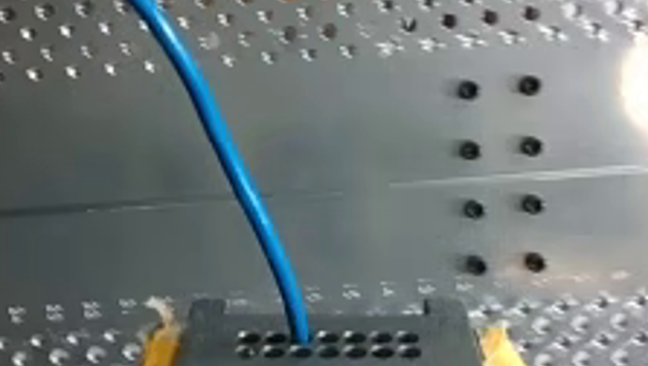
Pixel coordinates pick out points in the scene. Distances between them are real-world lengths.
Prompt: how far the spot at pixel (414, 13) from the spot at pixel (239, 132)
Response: approximately 4.2 inches

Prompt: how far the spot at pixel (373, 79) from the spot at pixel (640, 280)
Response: approximately 6.8 inches

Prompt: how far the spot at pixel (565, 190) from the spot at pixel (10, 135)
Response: approximately 11.3 inches

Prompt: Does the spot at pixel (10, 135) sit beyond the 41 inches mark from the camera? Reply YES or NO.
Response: NO

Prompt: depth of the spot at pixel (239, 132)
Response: approximately 17.7 inches

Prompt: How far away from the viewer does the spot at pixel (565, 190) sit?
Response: approximately 17.8 inches

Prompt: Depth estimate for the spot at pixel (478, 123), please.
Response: approximately 17.6 inches

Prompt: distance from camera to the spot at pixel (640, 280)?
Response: approximately 18.0 inches

